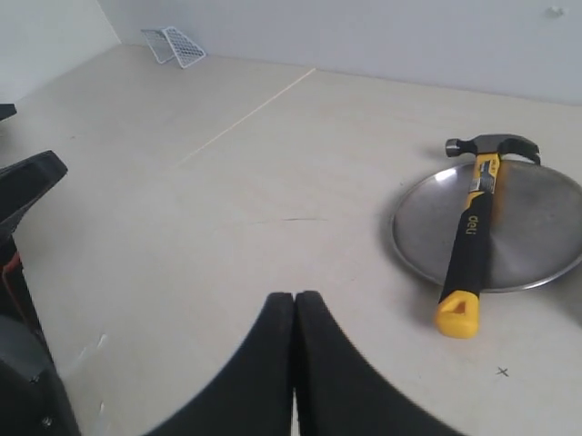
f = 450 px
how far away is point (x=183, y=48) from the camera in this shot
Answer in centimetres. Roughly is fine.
144
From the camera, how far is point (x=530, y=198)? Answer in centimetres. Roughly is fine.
51
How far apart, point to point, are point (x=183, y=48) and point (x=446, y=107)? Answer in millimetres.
988
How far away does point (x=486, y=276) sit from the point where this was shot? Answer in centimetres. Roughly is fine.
45
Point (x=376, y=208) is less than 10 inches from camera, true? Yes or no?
no
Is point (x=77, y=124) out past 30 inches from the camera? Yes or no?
yes
